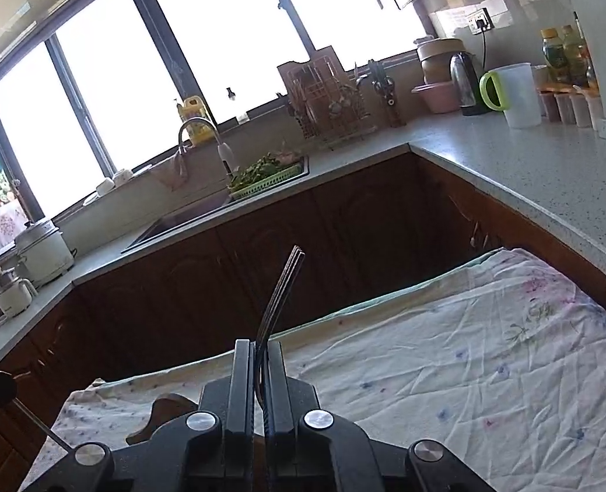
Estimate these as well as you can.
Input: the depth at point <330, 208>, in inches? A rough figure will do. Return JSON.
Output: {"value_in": 47}
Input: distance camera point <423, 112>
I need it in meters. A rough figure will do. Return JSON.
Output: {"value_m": 1.46}
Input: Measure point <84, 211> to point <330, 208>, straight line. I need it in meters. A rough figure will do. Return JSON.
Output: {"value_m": 1.47}
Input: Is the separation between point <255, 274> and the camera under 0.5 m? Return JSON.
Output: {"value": false}
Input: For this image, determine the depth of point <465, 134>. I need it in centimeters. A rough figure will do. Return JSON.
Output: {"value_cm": 93}
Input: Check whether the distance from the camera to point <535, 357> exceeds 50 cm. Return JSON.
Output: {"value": false}
